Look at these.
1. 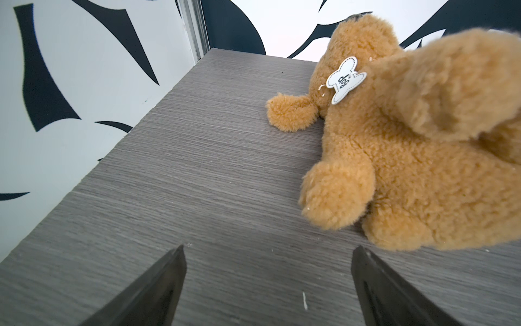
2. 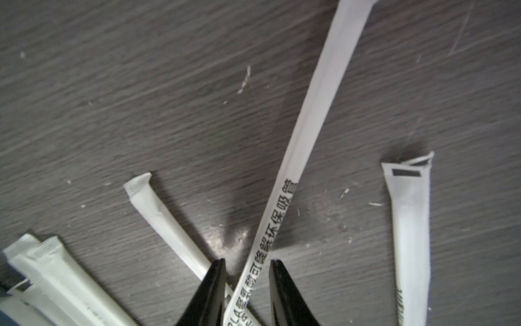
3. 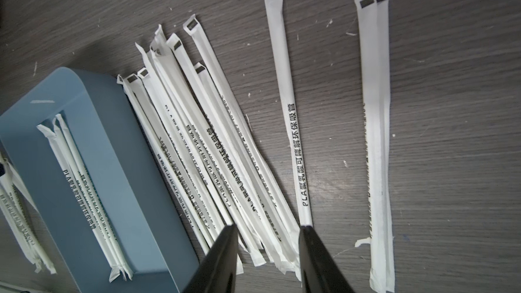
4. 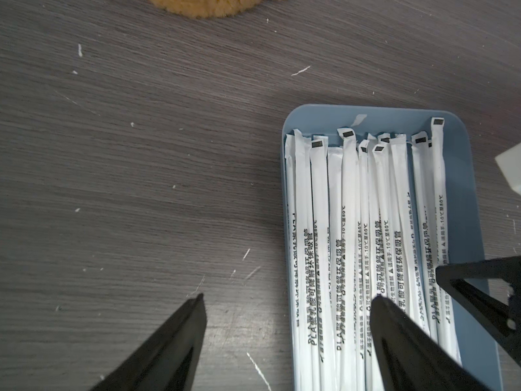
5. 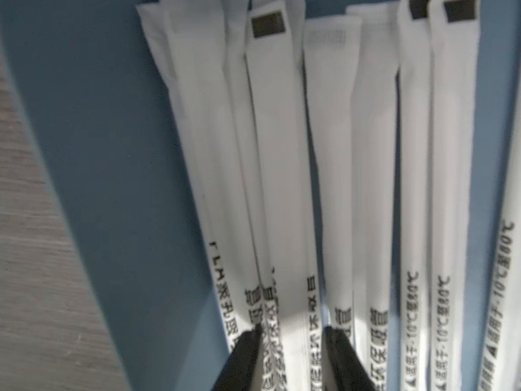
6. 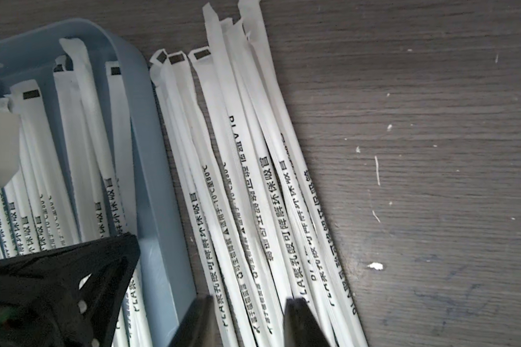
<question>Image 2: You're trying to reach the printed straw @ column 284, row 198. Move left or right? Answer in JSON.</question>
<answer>{"value": "right"}</answer>
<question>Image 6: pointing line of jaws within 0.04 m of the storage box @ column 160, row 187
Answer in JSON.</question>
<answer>{"value": false}</answer>
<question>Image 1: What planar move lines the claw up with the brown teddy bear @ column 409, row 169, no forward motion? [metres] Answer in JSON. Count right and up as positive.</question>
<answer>{"right_m": 0.104, "up_m": 0.022}</answer>
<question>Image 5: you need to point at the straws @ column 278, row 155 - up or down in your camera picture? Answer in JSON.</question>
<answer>{"value": "up"}</answer>
